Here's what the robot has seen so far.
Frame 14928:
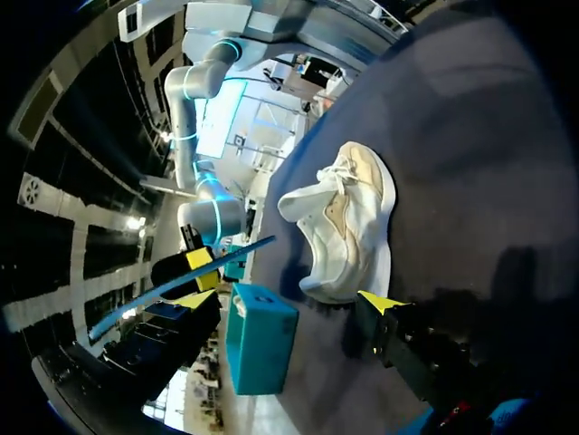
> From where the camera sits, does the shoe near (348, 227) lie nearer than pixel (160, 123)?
yes
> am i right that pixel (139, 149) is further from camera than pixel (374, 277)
yes
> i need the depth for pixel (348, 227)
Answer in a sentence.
It's roughly 23.3 cm from the lens.
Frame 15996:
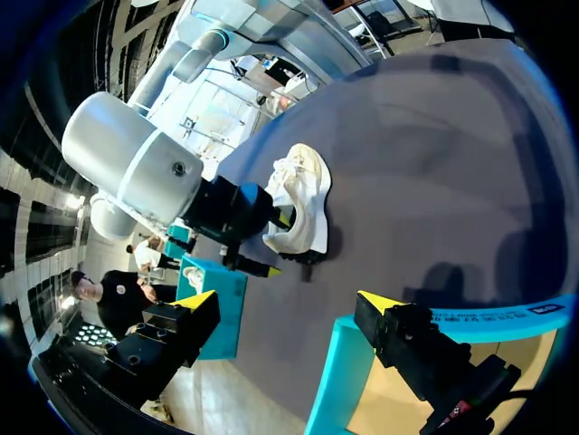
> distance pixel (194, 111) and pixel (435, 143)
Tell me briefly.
Close to 415.5 cm.
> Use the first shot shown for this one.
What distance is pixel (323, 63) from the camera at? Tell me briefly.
Depth: 179.3 cm.
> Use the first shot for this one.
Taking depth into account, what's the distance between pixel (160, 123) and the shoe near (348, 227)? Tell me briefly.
Roughly 750.6 cm in a straight line.
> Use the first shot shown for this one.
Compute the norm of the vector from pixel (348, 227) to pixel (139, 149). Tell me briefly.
~696.7 cm
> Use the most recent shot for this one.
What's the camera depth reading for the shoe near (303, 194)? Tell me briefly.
About 36.7 cm.
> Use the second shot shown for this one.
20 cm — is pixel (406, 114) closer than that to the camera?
no
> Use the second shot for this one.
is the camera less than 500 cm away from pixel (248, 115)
yes
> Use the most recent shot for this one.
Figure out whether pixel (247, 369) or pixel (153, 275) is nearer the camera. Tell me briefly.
Pixel (247, 369), I think.
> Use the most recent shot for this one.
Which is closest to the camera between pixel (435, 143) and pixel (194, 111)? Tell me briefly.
Pixel (435, 143).
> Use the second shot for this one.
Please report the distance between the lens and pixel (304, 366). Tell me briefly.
Roughly 32.3 cm from the viewpoint.
